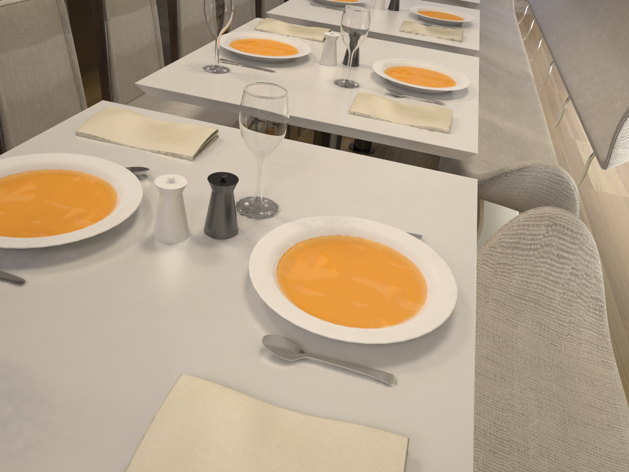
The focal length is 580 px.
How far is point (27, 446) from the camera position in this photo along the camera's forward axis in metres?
0.62

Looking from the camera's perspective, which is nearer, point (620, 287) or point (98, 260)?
point (98, 260)

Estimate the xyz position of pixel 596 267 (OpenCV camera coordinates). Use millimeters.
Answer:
(668, 75, 1368)

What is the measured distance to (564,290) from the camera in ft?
4.46

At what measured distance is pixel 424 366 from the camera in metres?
0.78

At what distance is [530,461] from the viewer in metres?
1.02

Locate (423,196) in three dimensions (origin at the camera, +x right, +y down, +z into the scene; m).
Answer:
(0.23, -0.08, 1.20)

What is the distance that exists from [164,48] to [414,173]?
2654mm

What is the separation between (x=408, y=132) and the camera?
1.50 meters

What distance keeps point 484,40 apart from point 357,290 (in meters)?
3.40

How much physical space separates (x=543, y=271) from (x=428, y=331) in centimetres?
69

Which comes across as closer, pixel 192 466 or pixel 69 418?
pixel 192 466

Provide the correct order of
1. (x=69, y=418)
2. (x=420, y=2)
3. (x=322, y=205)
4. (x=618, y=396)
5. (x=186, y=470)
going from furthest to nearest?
(x=420, y=2)
(x=618, y=396)
(x=322, y=205)
(x=69, y=418)
(x=186, y=470)

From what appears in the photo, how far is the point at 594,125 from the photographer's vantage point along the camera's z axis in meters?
2.10

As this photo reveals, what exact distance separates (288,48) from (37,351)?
59.0 inches

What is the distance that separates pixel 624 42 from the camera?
2434 mm

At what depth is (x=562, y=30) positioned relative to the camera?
335 cm

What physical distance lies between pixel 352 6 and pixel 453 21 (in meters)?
1.21

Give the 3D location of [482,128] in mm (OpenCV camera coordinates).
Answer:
(687, -440, 2342)

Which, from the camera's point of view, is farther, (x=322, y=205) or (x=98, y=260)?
(x=322, y=205)

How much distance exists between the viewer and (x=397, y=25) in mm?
2604

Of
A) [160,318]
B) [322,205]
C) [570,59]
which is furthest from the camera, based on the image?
[570,59]

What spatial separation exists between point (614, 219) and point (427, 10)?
4.64ft
